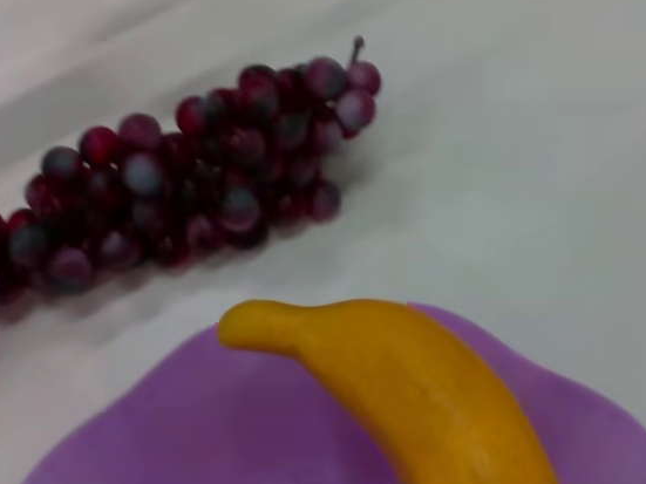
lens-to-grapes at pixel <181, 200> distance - 30.1 centimeters.
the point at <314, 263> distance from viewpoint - 31.5 centimeters.
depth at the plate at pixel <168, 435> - 23.9 centimeters.
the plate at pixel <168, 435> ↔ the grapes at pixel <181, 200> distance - 10.3 centimeters.
